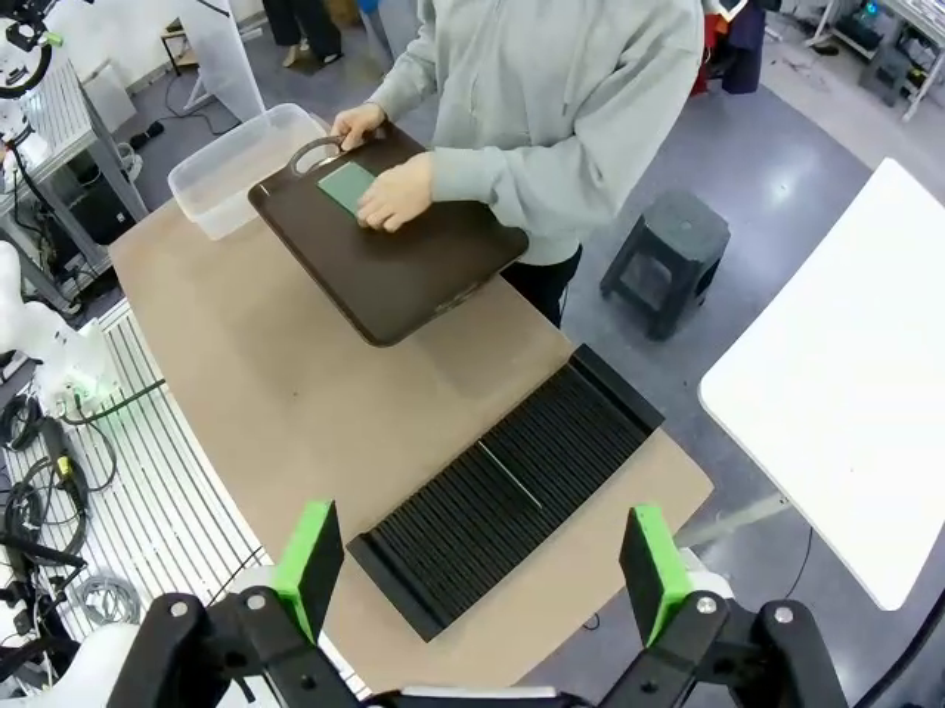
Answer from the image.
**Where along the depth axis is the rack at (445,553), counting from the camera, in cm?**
Roughly 72.1 centimeters from the viewpoint.

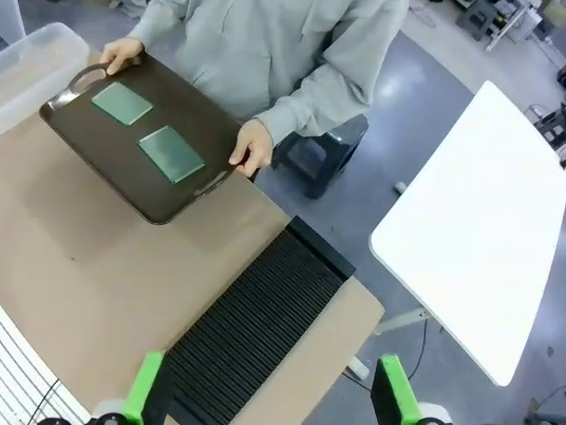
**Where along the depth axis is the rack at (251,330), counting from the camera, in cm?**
Roughly 74.1 centimeters from the viewpoint.

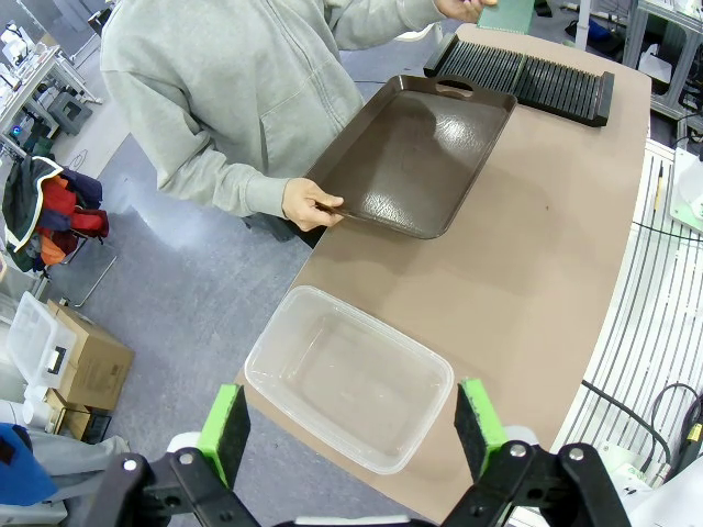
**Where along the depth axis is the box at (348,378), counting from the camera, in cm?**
Roughly 72.5 centimeters from the viewpoint.

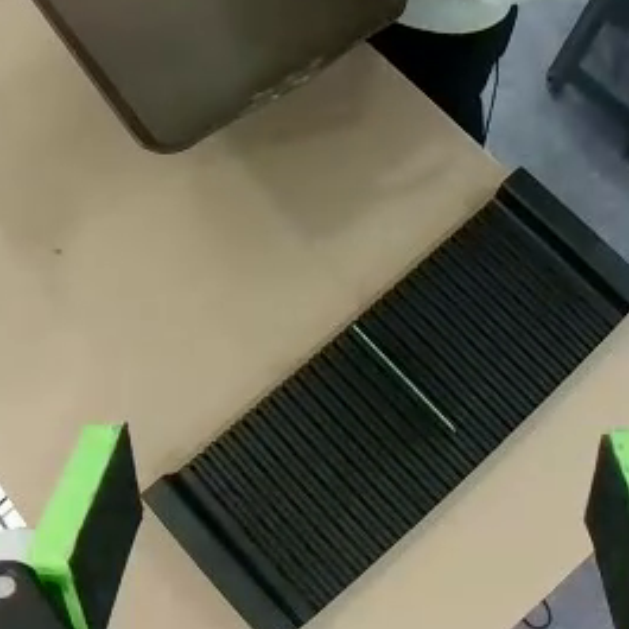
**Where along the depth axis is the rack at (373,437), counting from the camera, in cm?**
Roughly 74.8 centimeters from the viewpoint.

